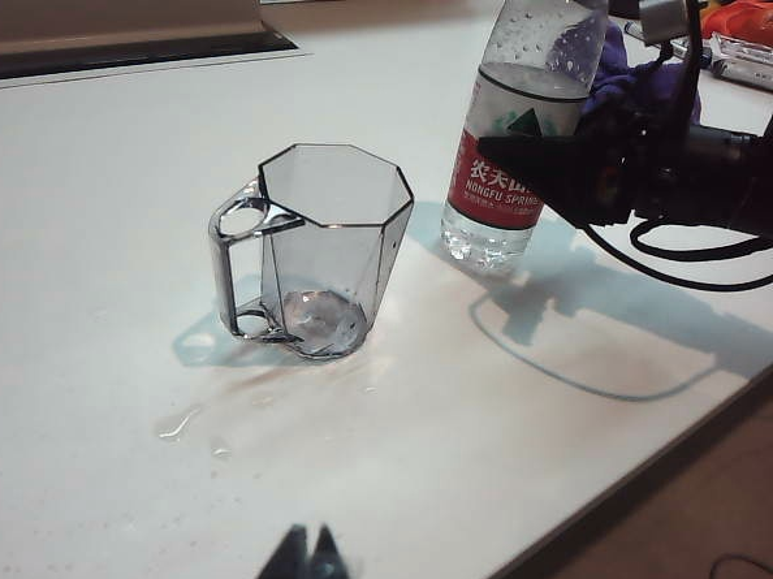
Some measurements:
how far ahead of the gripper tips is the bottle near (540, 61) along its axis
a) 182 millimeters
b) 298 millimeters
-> b
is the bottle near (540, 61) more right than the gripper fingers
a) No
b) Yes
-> b
